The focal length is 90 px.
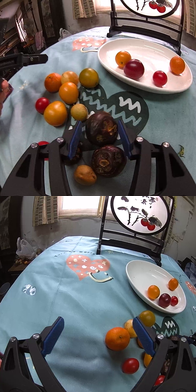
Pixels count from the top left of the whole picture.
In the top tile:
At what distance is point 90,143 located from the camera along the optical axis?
0.120 meters

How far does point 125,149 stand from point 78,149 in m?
0.062

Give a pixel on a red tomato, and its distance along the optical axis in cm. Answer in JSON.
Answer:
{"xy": [159, 78], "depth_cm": 13.8}

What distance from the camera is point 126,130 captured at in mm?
92

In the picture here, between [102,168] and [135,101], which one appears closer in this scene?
[102,168]

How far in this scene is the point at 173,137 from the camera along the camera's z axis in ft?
0.318

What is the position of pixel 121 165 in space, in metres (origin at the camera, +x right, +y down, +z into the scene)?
(0.025, 0.074, 0.080)

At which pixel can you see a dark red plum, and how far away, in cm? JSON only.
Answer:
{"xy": [134, 69], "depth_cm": 15.0}

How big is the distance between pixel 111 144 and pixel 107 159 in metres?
0.026

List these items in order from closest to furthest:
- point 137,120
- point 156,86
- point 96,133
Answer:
point 96,133
point 137,120
point 156,86

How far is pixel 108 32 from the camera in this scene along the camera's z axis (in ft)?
1.476

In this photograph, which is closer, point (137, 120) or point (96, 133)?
point (96, 133)

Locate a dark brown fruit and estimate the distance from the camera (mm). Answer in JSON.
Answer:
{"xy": [101, 129], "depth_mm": 102}

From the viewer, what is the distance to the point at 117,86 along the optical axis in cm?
17.4

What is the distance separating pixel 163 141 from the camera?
9.9cm

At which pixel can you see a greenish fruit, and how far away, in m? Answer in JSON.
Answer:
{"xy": [88, 77], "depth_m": 0.165}

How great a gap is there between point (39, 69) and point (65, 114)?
0.244m

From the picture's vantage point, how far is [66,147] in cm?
7.0

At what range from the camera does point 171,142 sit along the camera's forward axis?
0.094 metres

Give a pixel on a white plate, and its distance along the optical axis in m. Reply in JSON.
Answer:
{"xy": [151, 49], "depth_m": 0.250}

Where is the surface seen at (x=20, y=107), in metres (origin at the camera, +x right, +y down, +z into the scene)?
(-0.201, 0.024, 0.177)

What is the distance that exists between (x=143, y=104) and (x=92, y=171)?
127mm
